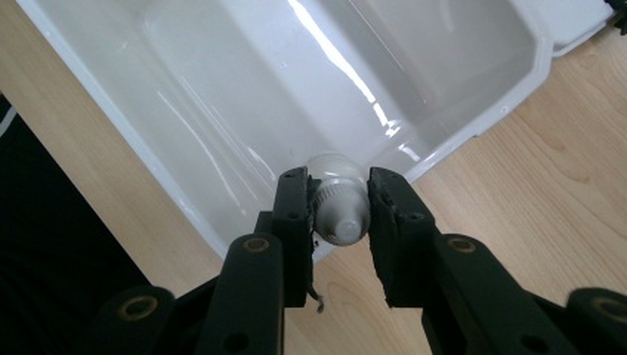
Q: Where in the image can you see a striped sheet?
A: Not in view.
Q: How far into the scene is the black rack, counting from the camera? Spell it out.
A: No black rack in this image.
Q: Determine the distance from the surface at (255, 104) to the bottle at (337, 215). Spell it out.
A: Eight inches.
